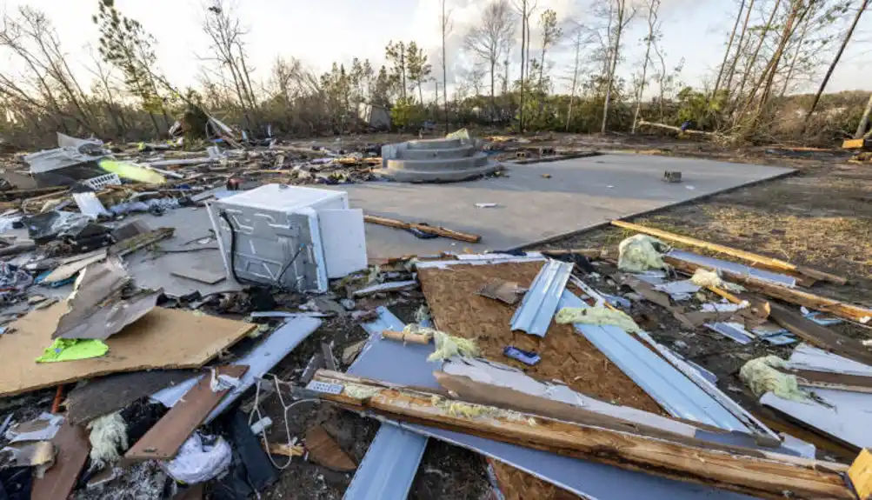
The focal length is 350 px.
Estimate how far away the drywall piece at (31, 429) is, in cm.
224.2
